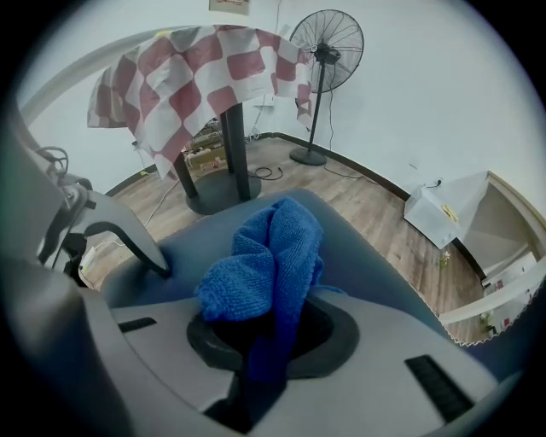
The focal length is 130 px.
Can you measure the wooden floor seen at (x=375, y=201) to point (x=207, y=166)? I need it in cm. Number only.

157.4

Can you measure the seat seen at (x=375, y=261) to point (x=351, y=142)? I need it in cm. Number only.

152.5

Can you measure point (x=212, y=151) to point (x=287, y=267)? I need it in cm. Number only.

145.4

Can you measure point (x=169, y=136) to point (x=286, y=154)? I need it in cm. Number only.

138.7

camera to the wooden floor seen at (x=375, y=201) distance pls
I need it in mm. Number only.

936

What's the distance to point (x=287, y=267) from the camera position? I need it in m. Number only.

0.087

